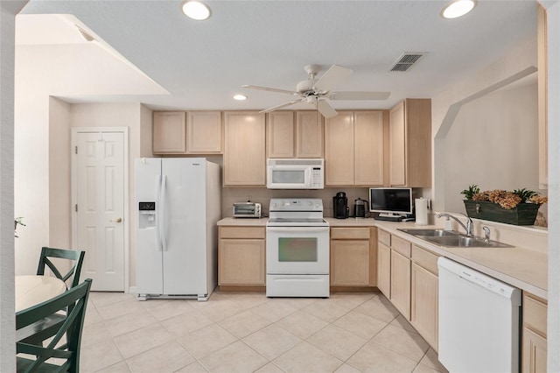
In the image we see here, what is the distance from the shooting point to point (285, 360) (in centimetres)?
198

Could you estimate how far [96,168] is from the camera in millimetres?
3229

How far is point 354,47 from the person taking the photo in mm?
1896

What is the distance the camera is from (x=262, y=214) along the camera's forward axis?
3.80 metres

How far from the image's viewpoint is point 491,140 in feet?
11.0

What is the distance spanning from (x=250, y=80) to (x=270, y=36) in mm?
808

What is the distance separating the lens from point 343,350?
2.09m

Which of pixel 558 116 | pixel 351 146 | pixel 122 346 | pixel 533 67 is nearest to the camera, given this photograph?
pixel 558 116

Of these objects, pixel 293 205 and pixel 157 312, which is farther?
pixel 293 205

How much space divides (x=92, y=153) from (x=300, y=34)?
3.03 metres

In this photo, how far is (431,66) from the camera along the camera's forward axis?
2211 millimetres

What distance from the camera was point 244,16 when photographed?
1521 mm

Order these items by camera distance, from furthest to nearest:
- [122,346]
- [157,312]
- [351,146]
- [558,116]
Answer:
[351,146], [157,312], [122,346], [558,116]

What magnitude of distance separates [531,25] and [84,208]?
4626 mm

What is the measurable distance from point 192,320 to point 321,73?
108 inches

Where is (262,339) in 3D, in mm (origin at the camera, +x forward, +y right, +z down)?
(2254, -161, 1373)

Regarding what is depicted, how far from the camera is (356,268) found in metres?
3.13

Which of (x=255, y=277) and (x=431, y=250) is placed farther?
(x=255, y=277)

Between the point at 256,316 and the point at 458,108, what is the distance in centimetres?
310

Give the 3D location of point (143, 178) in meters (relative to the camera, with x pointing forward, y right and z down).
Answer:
(3.01, -1.65, -0.10)

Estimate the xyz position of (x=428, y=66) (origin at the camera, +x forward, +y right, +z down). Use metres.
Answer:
(2.21, 1.31, -1.05)

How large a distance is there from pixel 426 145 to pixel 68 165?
4470 millimetres
